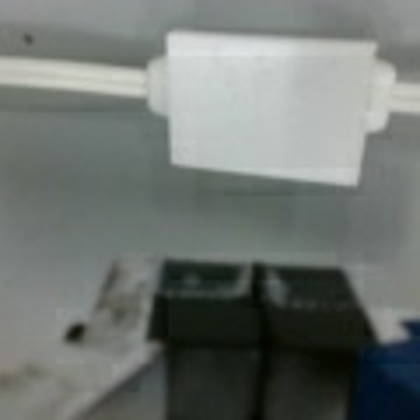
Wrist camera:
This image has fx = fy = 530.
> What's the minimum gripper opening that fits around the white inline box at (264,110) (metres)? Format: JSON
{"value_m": 0.03}
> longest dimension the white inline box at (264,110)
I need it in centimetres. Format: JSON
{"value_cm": 6}
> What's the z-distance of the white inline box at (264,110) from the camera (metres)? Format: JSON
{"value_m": 0.11}
